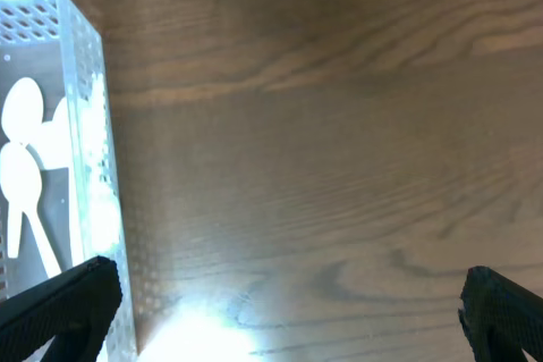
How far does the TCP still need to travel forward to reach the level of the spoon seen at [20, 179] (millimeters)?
225 mm.
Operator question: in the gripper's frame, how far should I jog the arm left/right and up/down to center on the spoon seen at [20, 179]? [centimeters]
25.0 cm left / 9.0 cm down.
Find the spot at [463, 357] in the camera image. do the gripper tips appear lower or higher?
Higher.
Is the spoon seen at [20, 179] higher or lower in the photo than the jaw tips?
Higher.
